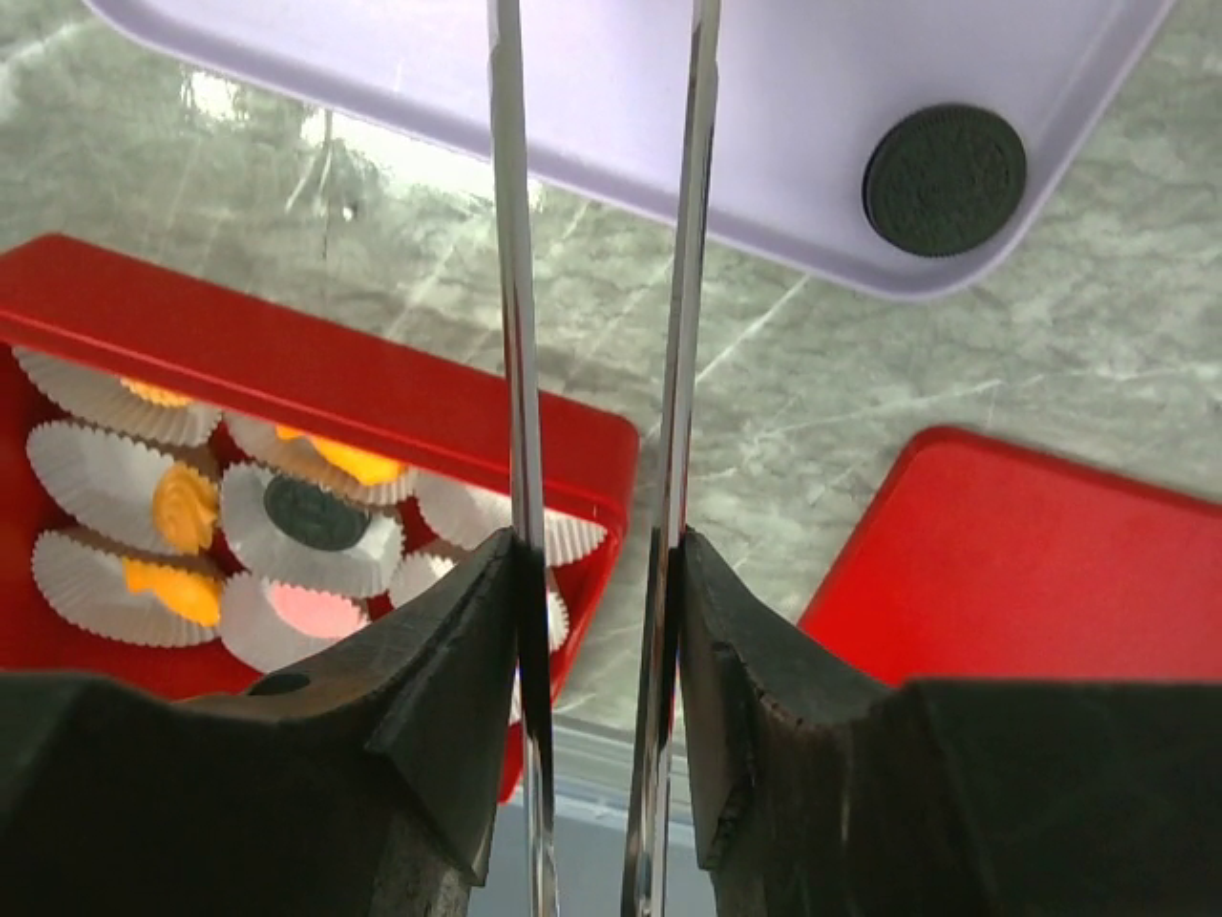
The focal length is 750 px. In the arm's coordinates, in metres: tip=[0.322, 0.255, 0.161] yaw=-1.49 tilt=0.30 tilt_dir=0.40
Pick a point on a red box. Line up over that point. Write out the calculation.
Red box: pixel (86, 304)
Going straight down, the gripper lands at: (654, 279)
Offset right in the image: about -0.192 m
Offset up in the image: about 0.001 m
Image right, in the arm's axes = (cos(yaw), sin(yaw)) = (cos(-1.49), sin(-1.49)) = (0.081, -0.997)
Image up, in the arm's axes = (-sin(yaw), cos(yaw)) = (0.997, 0.081)
Move = offset right * image right + offset up * image up = -0.192 * (0.081, -0.997) + 0.001 * (0.997, 0.081) = (-0.015, 0.192) m
Target = tip + move = (0.322, 0.255) + (-0.015, 0.192) = (0.307, 0.447) m
Distance to move = sqrt((-0.015)^2 + 0.192^2) = 0.193 m
Lined up before moving (within 0.02 m)? 0.193 >= 0.02, so no
